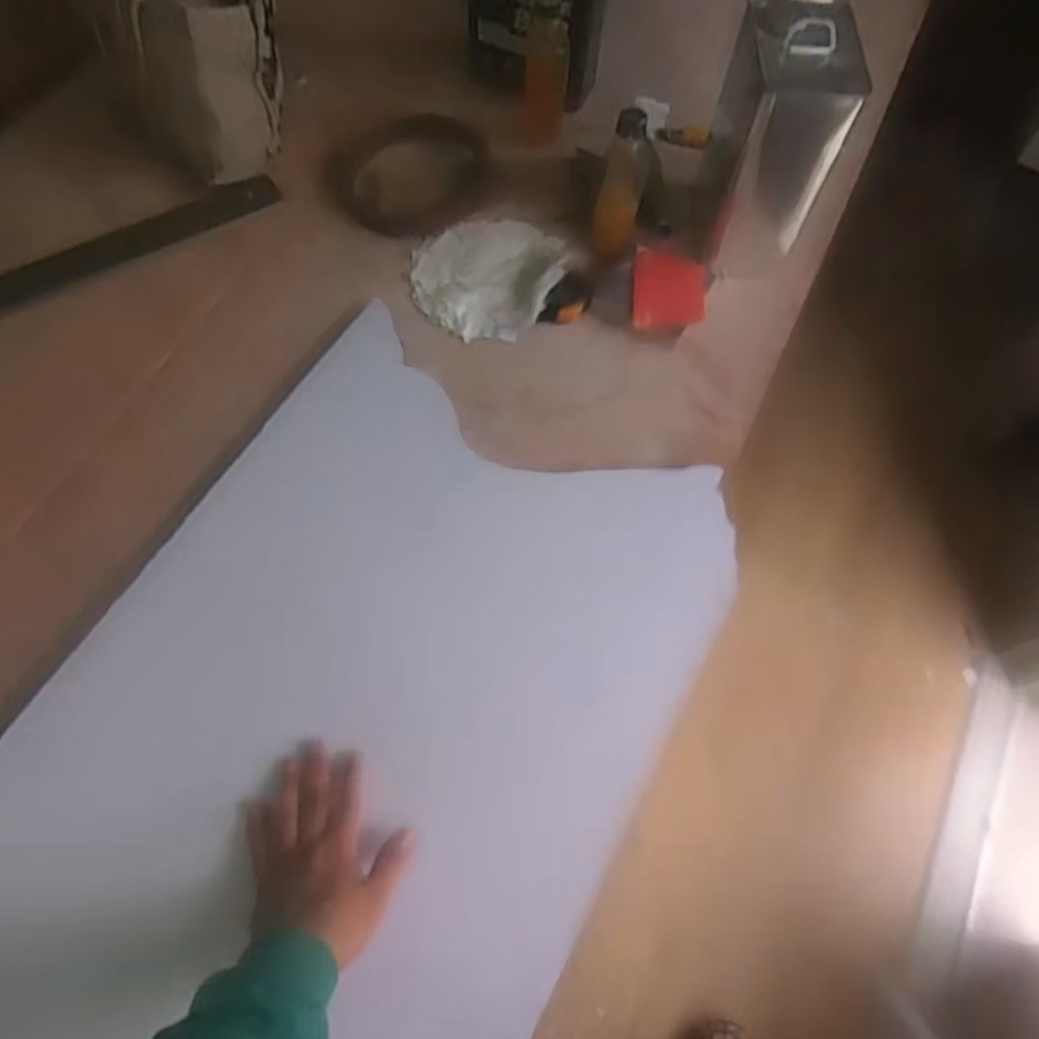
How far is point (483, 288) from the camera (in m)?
0.879
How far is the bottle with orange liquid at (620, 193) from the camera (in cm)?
83.8
